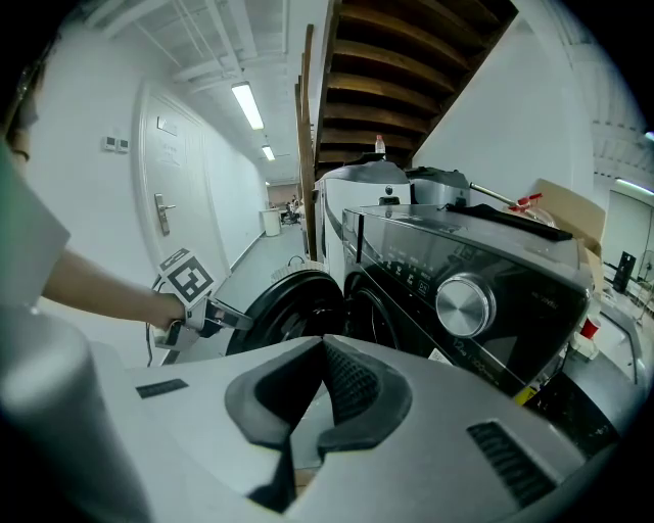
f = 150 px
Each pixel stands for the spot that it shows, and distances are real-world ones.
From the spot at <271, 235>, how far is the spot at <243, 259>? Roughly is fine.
I'd say 1.8 m.

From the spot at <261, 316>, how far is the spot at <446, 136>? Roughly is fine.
I'd say 2.0 m.

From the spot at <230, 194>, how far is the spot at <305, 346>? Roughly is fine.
I'd say 2.9 m.

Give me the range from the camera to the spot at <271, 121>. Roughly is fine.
Roughly 2.3 m from the viewpoint.

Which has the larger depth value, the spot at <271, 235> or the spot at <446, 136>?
The spot at <271, 235> is deeper.

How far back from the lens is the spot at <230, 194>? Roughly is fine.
I'd say 2.3 m.

